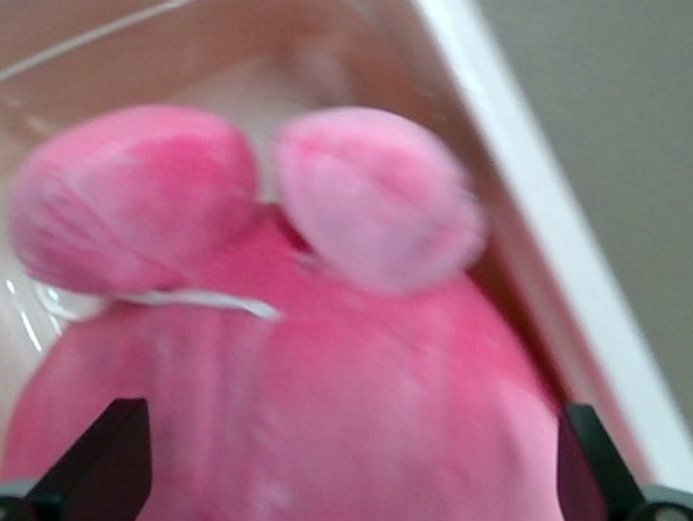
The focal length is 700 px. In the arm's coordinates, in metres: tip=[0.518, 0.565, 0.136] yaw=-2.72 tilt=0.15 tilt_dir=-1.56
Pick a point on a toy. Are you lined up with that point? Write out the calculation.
Toy: at (315, 399)
Going straight down, the gripper lands at: (360, 403)
Error right in the picture: about -0.012 m
Error up in the picture: about 0.001 m
Picture right, in the arm's axes = (cos(yaw), sin(yaw)) = (cos(-2.72), sin(-2.72)) = (-0.912, -0.409)
Picture up, in the arm's axes = (-sin(yaw), cos(yaw)) = (0.409, -0.912)
Move = error right * picture right + error up * picture up = -0.012 * (-0.912, -0.409) + 0.001 * (0.409, -0.912) = (0.011, 0.004) m
Target = tip + move = (0.518, 0.565) + (0.011, 0.004) = (0.529, 0.569) m
Length of the move = sqrt(0.011^2 + 0.004^2) = 0.012 m
Lined up (within 0.02 m)? 0.012 < 0.02, so yes
